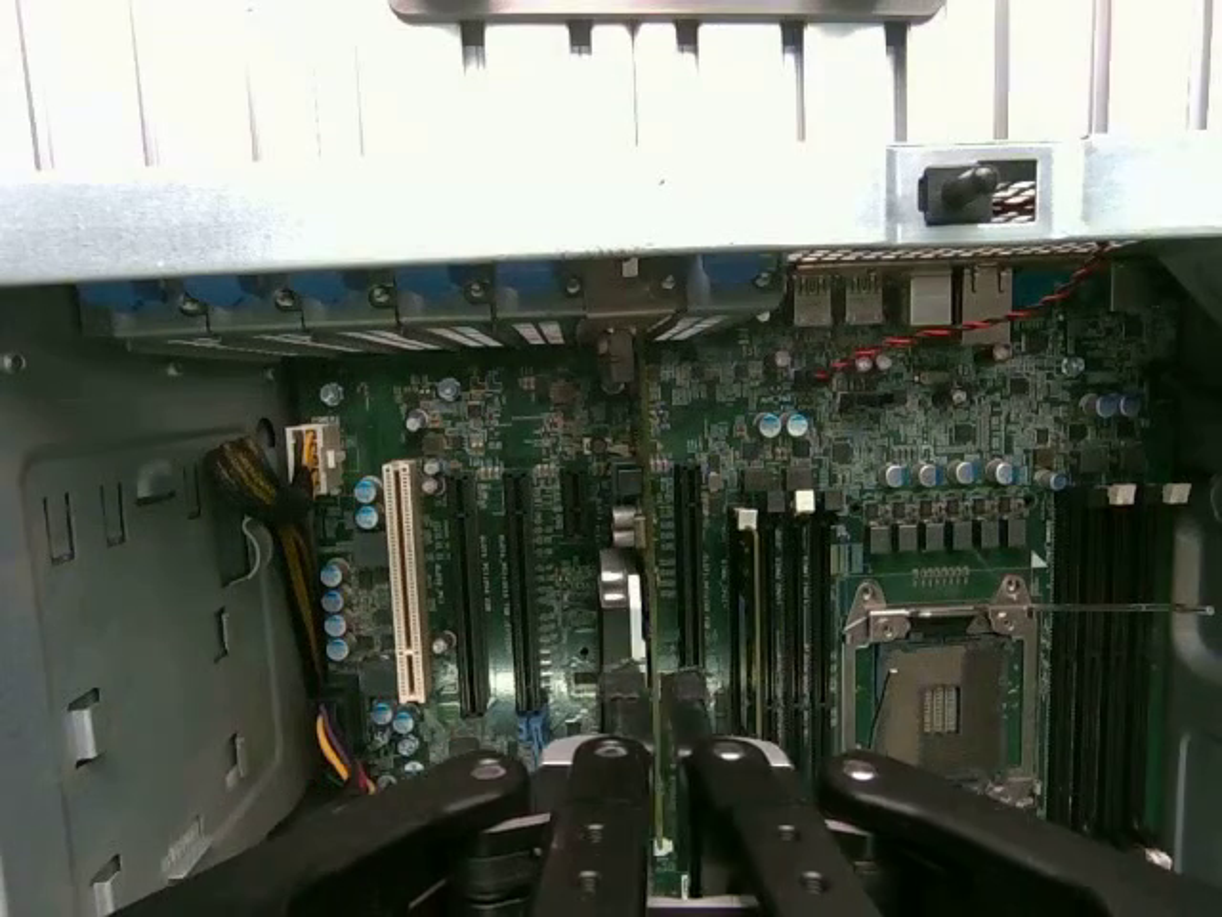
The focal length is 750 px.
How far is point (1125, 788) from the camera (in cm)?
29.2
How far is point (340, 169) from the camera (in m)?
0.12
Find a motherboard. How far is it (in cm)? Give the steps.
Position in the image: (799, 524)
Edge pixels: (327, 639), (1161, 519)
Span in the image = sqrt((1161 - 327)^2 + (639 - 519)^2) = 843 px
True span ≈ 31.5 cm
Distance = focal length * true span / span in the image = 750 * 31.5 / 843 = 28.0 cm
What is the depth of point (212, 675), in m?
0.21
